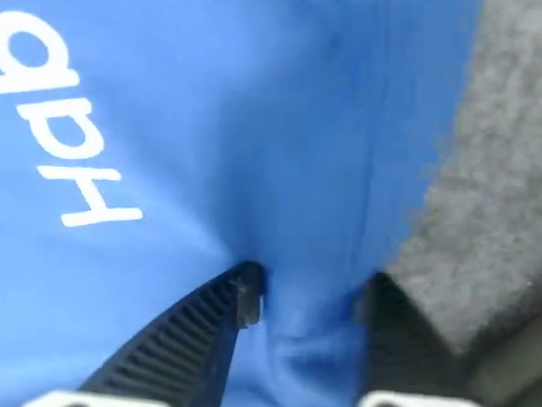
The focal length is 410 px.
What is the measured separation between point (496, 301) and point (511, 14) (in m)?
0.07

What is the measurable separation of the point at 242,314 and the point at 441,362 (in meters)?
0.05

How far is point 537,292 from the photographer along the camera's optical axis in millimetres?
106

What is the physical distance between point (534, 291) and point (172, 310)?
0.308 ft

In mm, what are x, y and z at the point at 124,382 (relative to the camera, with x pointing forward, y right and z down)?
(83, -29, 36)

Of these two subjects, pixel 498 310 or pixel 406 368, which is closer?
pixel 406 368

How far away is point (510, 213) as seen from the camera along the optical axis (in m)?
0.09

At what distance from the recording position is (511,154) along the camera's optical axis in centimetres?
8.6

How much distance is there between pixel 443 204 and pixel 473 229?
1.1cm

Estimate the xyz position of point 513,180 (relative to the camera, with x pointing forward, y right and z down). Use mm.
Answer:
(89, 53, -5)

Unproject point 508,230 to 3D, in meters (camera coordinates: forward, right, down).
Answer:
(0.096, 0.057, 0.006)

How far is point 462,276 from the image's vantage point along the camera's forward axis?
0.345ft

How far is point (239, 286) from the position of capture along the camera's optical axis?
114 millimetres

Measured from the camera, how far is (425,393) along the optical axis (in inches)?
3.10

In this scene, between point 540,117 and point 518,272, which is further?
point 518,272

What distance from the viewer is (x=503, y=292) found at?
0.352ft

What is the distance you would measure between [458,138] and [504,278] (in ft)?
0.14

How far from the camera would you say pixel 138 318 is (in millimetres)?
126

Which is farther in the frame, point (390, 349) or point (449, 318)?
point (449, 318)

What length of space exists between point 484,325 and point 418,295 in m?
0.02

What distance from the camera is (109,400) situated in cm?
7.4
